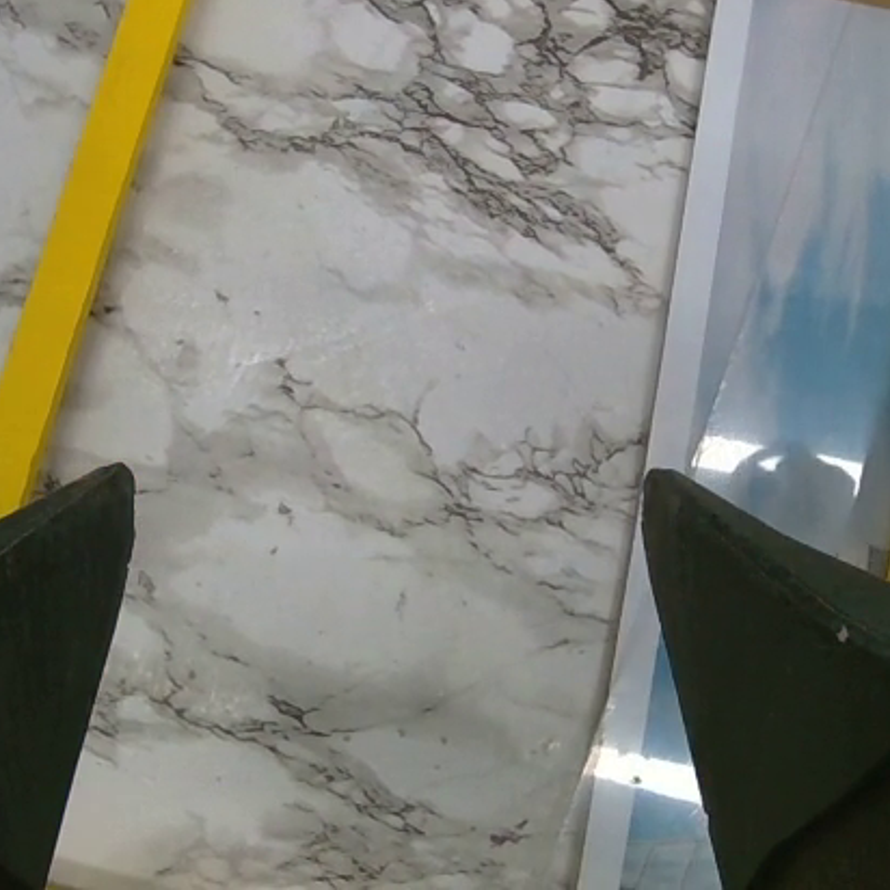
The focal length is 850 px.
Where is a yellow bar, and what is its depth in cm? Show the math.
Pixel: (46, 340)
Edges: (65, 185), (122, 204)
Apparent span = √((122 - 65)² + (204 - 185)²) = 60 px
Real span ≈ 2.1 cm
Distance from the camera = focal length · real span / apparent span = 850 · 2.1 / 60 = 29.8 cm
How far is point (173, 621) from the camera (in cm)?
29.8
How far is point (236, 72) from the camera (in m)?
0.324
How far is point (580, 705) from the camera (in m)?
0.301
